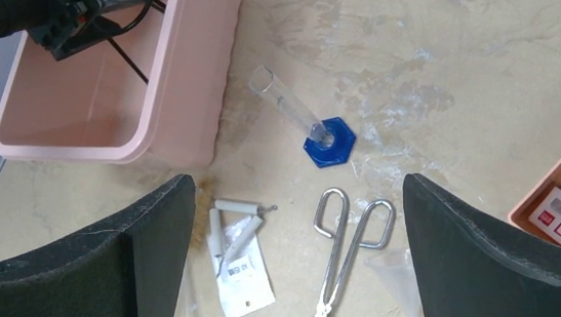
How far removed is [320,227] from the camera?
457 mm

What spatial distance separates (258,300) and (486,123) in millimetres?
286

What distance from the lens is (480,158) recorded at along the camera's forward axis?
1.340 ft

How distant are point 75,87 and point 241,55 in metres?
0.208

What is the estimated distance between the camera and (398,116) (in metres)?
0.452

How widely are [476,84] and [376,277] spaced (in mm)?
211

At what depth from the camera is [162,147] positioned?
0.426 metres

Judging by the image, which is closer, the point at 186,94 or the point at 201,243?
the point at 186,94

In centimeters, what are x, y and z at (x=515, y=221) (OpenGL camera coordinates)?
(18.2, -4.8, -33.6)

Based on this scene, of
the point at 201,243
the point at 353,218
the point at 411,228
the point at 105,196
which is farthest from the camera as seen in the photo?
the point at 105,196

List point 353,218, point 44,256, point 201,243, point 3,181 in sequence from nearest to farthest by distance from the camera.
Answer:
point 44,256 → point 353,218 → point 201,243 → point 3,181

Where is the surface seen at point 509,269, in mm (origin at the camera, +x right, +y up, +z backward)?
(38, -19, -73)

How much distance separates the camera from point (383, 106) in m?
0.462

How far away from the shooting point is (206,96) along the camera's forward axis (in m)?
0.496

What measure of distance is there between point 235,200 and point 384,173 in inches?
6.68

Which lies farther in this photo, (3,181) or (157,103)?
(3,181)

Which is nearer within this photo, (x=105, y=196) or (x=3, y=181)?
(x=105, y=196)

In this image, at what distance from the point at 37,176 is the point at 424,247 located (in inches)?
25.81

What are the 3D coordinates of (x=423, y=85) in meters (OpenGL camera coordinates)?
(0.147, 0.075, -0.449)

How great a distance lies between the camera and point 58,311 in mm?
70

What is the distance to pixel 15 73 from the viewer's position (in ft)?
1.606

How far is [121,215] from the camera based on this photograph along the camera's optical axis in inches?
4.30

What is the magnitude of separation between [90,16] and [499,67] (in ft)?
1.278
